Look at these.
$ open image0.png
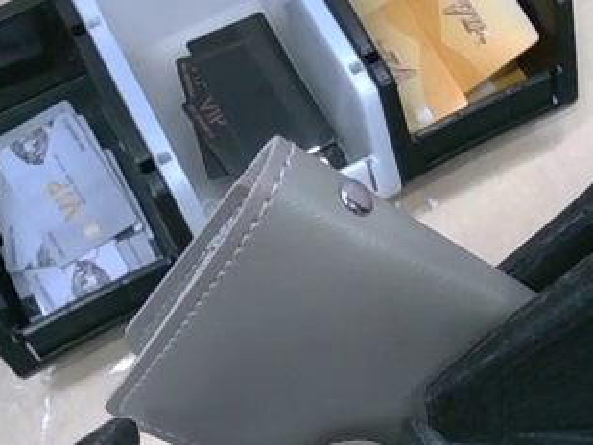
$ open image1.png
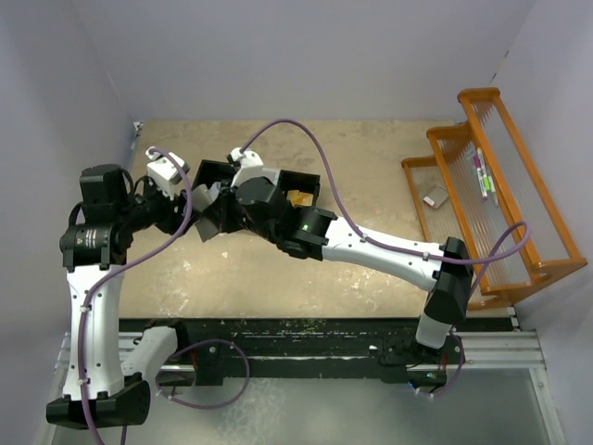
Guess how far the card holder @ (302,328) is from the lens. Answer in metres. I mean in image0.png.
about 0.130 m
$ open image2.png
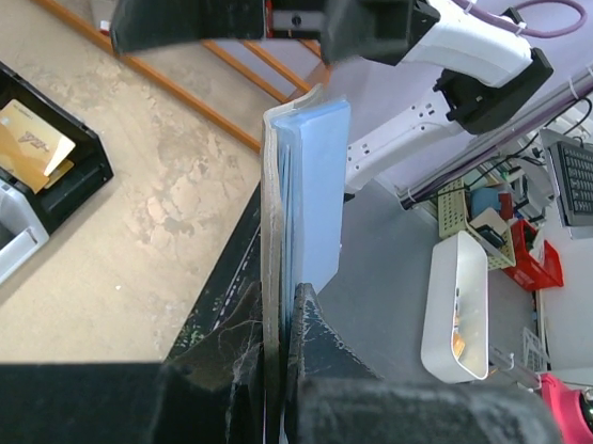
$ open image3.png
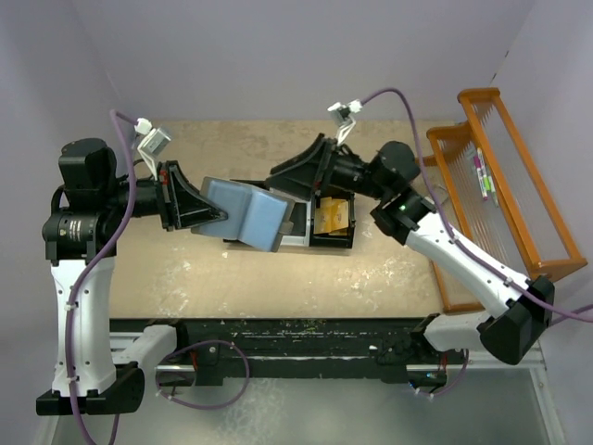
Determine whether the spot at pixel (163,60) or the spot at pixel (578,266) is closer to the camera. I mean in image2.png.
the spot at pixel (163,60)
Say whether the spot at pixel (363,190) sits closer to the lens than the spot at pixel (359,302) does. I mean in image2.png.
nope
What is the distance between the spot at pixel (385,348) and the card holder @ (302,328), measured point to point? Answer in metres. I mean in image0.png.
about 0.015 m
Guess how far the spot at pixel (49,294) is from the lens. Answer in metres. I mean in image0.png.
about 0.431 m
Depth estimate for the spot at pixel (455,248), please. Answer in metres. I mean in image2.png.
about 0.907 m
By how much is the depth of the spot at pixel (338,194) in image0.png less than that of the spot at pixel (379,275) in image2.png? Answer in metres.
0.708 m
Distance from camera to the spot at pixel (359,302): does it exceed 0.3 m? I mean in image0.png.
nope
